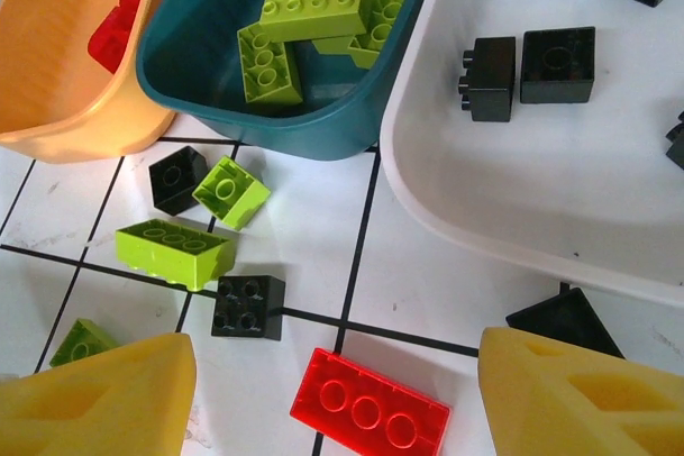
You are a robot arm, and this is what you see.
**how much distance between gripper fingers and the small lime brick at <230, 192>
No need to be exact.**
18 cm

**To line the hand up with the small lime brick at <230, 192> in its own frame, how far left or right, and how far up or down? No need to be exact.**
left: 6 cm, then down: 4 cm

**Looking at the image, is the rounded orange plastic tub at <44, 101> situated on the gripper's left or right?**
left

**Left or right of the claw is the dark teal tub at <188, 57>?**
left

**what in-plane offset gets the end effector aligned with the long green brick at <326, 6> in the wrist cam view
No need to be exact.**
left: 0 cm, then up: 5 cm

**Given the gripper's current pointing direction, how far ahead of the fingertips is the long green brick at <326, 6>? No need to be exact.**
20 cm

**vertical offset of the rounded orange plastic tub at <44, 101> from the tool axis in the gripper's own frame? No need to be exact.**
down: 3 cm

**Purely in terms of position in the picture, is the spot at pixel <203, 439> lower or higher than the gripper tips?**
lower

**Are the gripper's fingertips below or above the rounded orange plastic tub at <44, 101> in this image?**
below

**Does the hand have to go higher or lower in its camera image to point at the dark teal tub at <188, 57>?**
up

